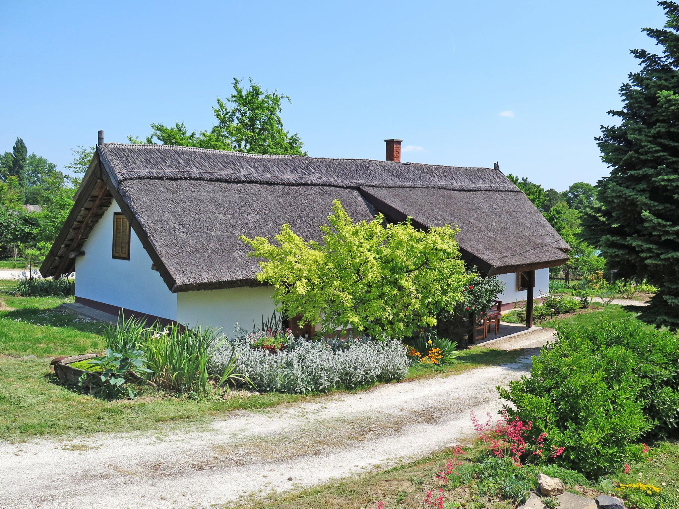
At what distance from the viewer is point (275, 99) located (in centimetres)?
3684

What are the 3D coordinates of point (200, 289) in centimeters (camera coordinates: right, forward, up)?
(-307, 1141, -78)

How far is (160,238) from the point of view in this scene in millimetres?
11680

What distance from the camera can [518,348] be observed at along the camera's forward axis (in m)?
14.5

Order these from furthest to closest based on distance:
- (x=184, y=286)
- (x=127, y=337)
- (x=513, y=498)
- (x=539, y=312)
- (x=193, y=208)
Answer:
1. (x=539, y=312)
2. (x=193, y=208)
3. (x=184, y=286)
4. (x=127, y=337)
5. (x=513, y=498)

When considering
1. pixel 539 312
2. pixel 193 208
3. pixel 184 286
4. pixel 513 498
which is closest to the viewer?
pixel 513 498

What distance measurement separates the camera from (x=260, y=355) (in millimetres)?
9703

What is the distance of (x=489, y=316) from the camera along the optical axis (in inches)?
627

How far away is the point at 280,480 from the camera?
5.80 m

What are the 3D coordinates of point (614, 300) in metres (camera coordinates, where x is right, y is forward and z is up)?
(12.33, 23.09, -2.07)

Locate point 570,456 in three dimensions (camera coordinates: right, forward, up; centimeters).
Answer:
(263, 586, -230)

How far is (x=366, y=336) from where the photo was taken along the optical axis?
11.6 m

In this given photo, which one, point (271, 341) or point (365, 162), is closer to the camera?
point (271, 341)

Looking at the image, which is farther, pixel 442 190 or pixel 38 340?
pixel 442 190

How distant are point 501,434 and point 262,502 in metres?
3.56

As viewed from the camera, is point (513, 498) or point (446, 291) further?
point (446, 291)

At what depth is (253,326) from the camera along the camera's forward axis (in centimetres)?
1326

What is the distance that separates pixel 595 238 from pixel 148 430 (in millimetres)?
10951

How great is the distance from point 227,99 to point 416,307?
98.5 feet

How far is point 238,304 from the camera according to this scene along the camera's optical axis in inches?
508

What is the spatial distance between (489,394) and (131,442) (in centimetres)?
642

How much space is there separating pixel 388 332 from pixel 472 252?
13.5ft

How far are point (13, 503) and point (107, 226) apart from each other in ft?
36.9
